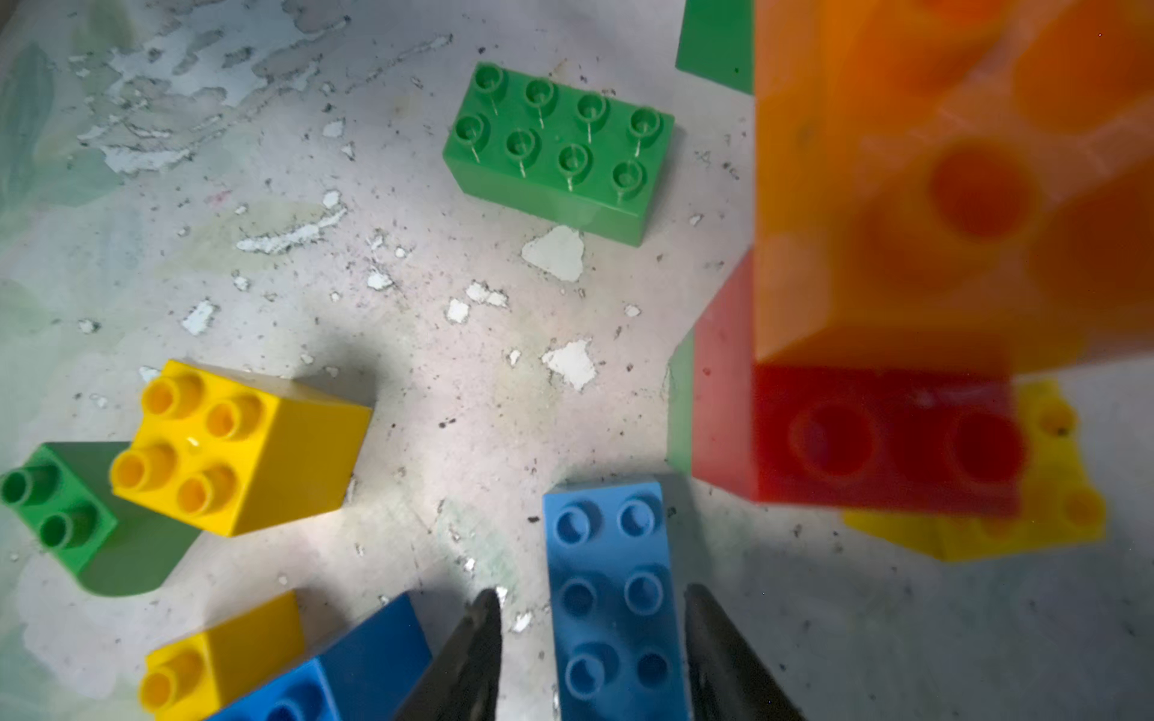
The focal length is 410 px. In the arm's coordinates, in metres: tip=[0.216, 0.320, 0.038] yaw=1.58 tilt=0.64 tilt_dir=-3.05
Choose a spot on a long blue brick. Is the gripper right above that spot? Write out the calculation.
Long blue brick: at (615, 592)
Where the gripper would land: (586, 599)
Error right in the image ~ 0.007 m
Error up in the image ~ 0.001 m
Image right, in the arm's axes = (cos(yaw), sin(yaw)) = (cos(1.58), sin(1.58)) = (-0.009, 1.000)
Image up, in the arm's axes = (-sin(yaw), cos(yaw)) = (-1.000, -0.009)
Move = error right * image right + error up * image up = 0.007 * (-0.009, 1.000) + 0.001 * (-1.000, -0.009) = (-0.001, 0.007) m
Goal = tip + move = (0.216, 0.320) + (-0.001, 0.007) = (0.215, 0.327) m
Length of the move = sqrt((-0.001)**2 + 0.007**2) = 0.007 m
Lined up (within 0.02 m)? 0.007 < 0.02, so yes
